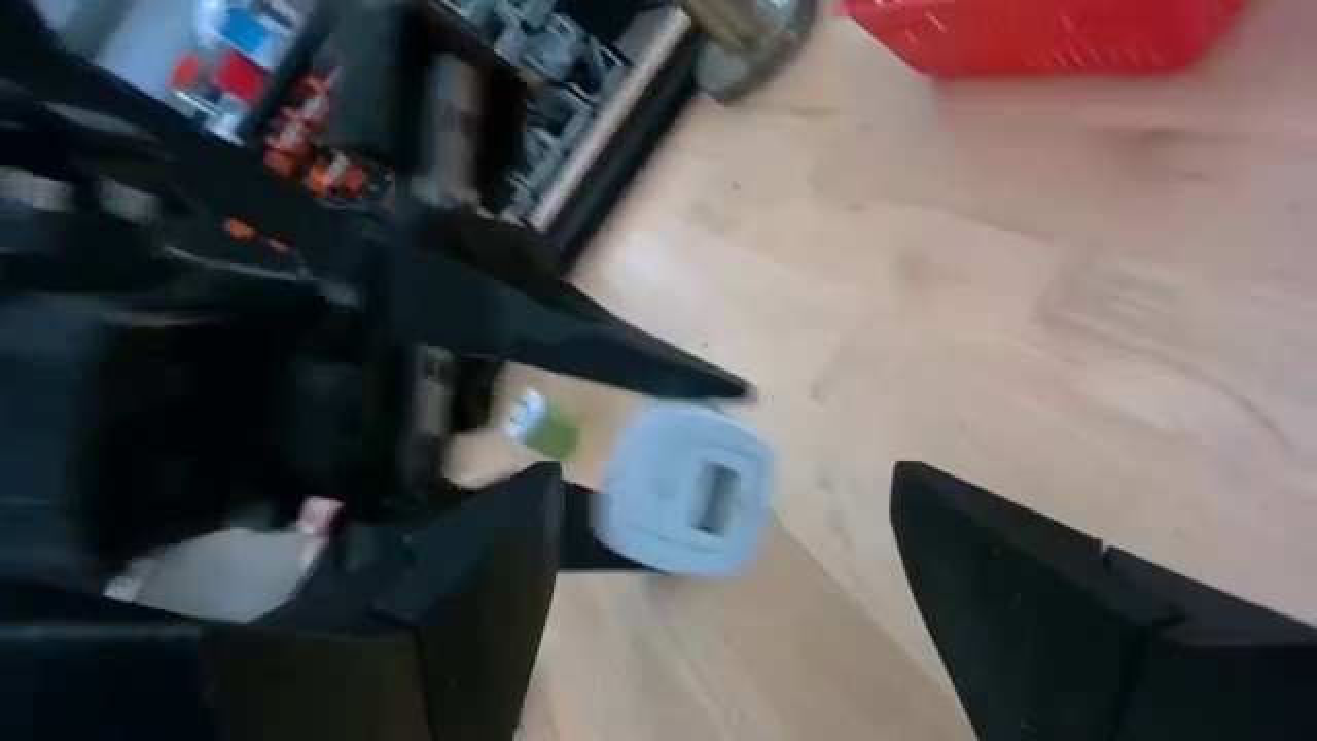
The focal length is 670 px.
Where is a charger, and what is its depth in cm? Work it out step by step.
Location: (692, 492)
Edges: (658, 568), (717, 410)
Span in pixels = √((717 - 658)² + (568 - 410)²) = 169 px
Actual span ≈ 3.1 cm
Depth = focal length × actual span / span in pixels = 670 × 3.1 / 169 = 12.3 cm
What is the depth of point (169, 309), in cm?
12.6
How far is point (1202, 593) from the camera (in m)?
0.062
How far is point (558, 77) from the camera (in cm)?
195.2
